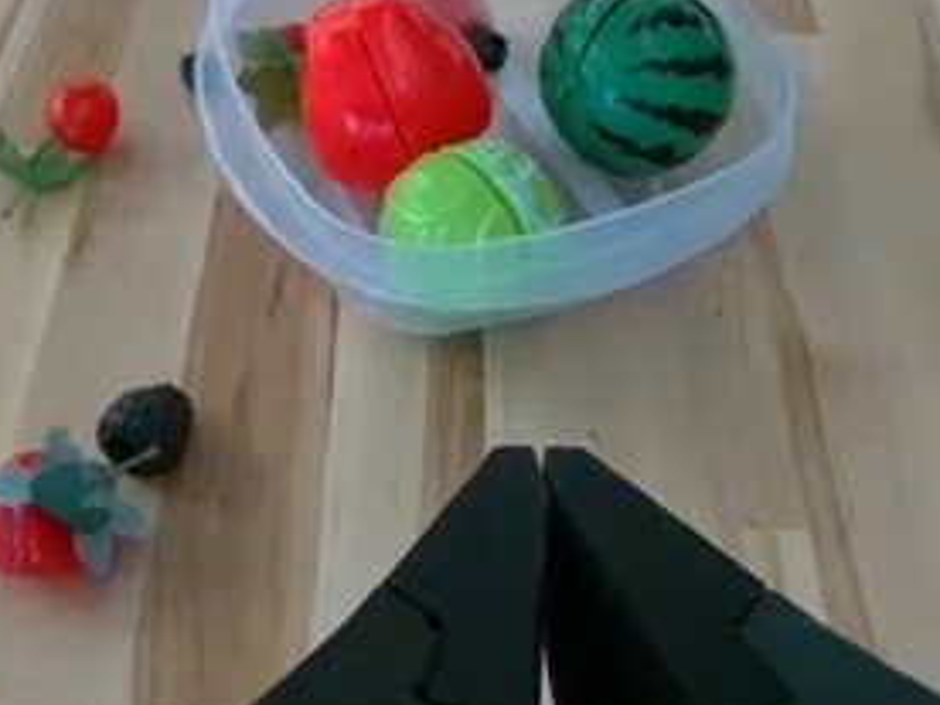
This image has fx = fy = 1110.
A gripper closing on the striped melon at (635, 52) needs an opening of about 6.1 centimeters.
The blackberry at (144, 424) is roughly 2.5 centimeters across.
